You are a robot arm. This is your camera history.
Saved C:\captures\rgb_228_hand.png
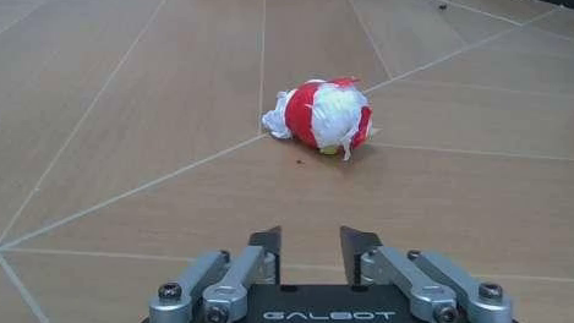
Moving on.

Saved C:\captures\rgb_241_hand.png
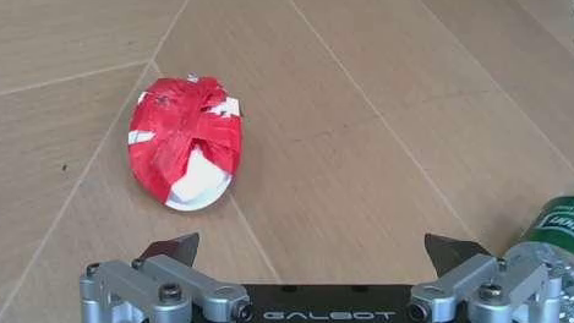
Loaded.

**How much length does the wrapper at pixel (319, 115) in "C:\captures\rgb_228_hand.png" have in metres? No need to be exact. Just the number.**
0.08

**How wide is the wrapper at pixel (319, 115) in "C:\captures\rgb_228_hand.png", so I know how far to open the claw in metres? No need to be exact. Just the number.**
0.05

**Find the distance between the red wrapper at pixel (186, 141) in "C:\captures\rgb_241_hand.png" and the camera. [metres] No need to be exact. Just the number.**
0.27

